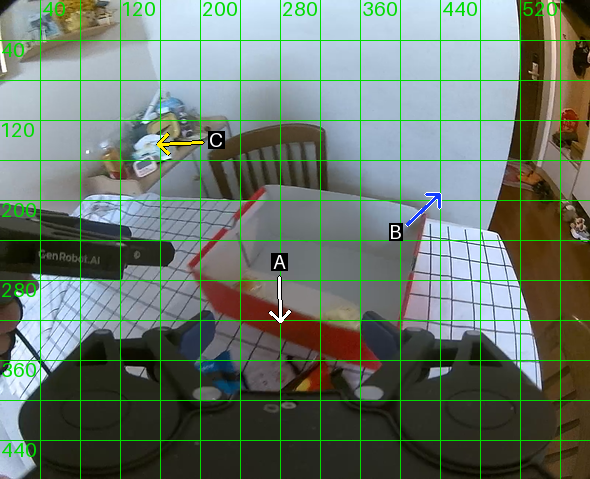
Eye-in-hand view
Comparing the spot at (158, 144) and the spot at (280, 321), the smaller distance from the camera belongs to the spot at (280, 321).
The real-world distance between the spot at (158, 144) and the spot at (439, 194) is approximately 1.210 meters.
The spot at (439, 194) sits 1.127 meters from the camera.
